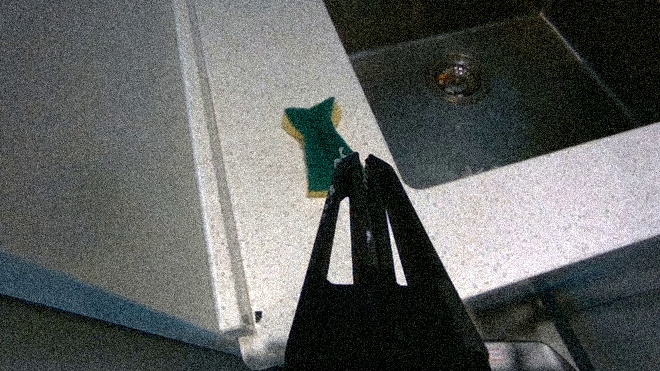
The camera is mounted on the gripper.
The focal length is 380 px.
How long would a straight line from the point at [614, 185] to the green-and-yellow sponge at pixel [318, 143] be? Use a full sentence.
The distance from the point at [614, 185] to the green-and-yellow sponge at pixel [318, 143] is 0.271 m.
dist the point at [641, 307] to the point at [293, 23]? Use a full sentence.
The actual distance between the point at [641, 307] and the point at [293, 23] is close to 0.864 m.
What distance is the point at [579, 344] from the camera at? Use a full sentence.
The camera is separated from the point at [579, 344] by 0.929 m.
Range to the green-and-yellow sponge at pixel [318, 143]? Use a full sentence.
The estimated depth of the green-and-yellow sponge at pixel [318, 143] from the camera is 0.341 m.
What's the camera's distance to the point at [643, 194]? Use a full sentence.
The point at [643, 194] is at a depth of 0.333 m.
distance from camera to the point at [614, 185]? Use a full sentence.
From the lens, the point at [614, 185] is about 0.338 m away.
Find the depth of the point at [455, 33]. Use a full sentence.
In camera coordinates, the point at [455, 33] has a depth of 0.735 m.
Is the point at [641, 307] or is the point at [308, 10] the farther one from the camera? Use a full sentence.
Between the point at [641, 307] and the point at [308, 10], the one lying at greater depth is the point at [641, 307].
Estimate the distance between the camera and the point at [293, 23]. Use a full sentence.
From the lens, the point at [293, 23] is about 0.430 m away.
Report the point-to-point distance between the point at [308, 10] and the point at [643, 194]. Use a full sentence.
The distance from the point at [308, 10] to the point at [643, 194] is 0.389 m.
